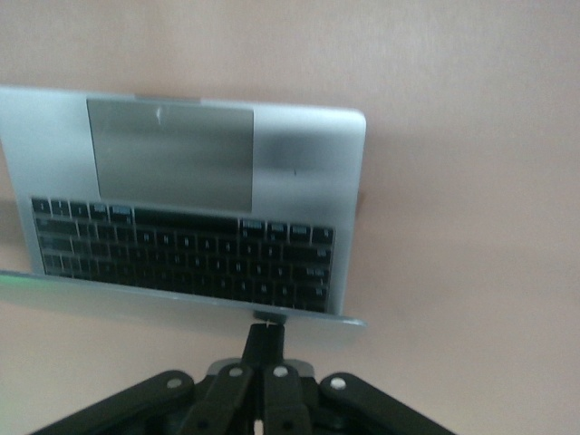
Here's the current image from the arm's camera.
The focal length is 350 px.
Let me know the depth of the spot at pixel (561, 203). 26.3 cm, roughly.
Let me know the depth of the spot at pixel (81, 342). 36.3 cm, roughly.
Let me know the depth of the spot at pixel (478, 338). 30.9 cm, roughly.
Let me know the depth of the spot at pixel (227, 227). 29.4 cm, roughly.
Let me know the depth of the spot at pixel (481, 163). 26.0 cm, roughly.
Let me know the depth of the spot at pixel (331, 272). 29.7 cm, roughly.
